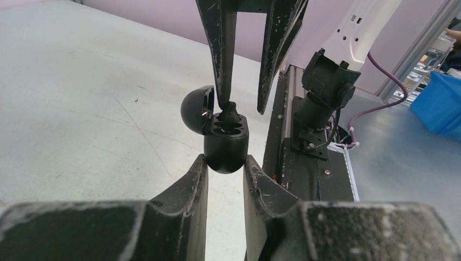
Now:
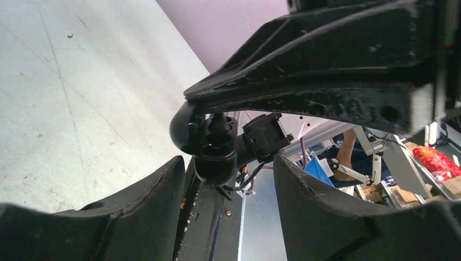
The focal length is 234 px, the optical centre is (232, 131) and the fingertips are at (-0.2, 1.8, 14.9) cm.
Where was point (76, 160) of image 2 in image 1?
[166, 175]
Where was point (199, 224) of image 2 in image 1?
[295, 191]
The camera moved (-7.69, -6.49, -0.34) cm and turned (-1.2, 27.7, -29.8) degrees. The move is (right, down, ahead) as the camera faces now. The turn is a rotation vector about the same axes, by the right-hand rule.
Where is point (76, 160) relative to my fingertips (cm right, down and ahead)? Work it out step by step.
In image 1: (166, 175)
Lens distortion: small
With the camera's turn undone = (166, 175) rotated by (1.2, -27.7, 29.8) degrees = (-2, 96)
Parallax in x = -2 − 76 = -78 px
Pixels from centre = -2 − 232 = -234 px
Depth = (focal length × move right − pixels from centre × move ahead) / parallax = (234 × (-7.69) − (-234) × (-0.34)) / (-78) = (-1799.46 − 79.56) / (-78) = -1879.02 / (-78) = 24.1 cm
Right of the camera ≈ -16.2 cm
Down from the camera ≈ 3.1 cm
From the fingertips = (right, down, depth) − fingertips = (-16.2, 3.1, 24.1) − (-0.2, 1.8, 14.9) = (-16.0, 1.3, 9.2) cm
Is that point where the fingertips would close? no
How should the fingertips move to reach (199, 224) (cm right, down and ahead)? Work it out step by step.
In image 1: (295, 191)
Lens distortion: small
With the camera's turn undone = (295, 191) rotated by (1.2, -27.7, 29.8) degrees = (147, 181)
Parallax in x = 147 − 199 = -52 px
Pixels from centre = 147 − 232 = -85 px
Depth = (focal length × move right − pixels from centre × move ahead) / parallax = (234 × (-7.69) − (-85) × (-0.34)) / (-52) = (-1799.46 − 28.9) / (-52) = -1828.36 / (-52) = 35.2 cm
Right of the camera ≈ -4.9 cm
Down from the camera ≈ 14.2 cm
From the fingertips = (right, down, depth) − fingertips = (-4.9, 14.2, 35.2) − (-0.2, 1.8, 14.9) = (-4.7, 12.4, 20.3) cm
Is that point where the fingertips would close? no
